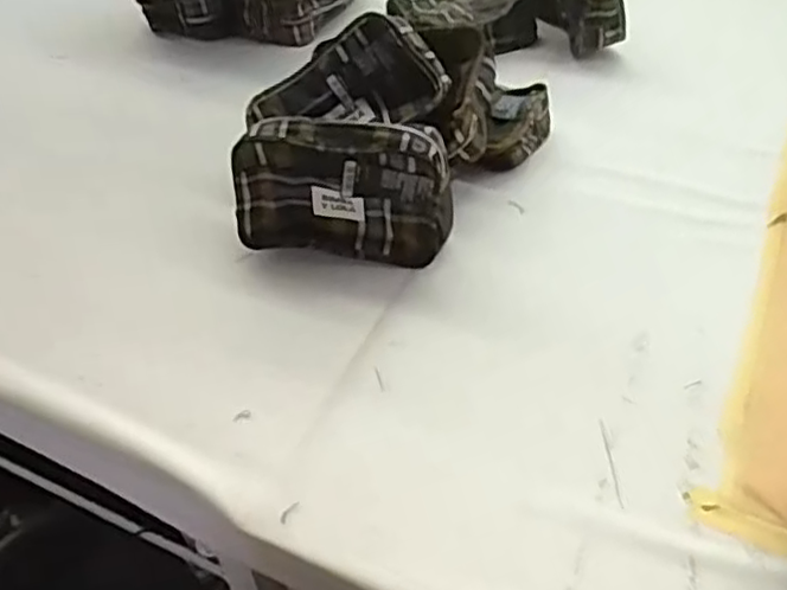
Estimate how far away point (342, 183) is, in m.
0.697
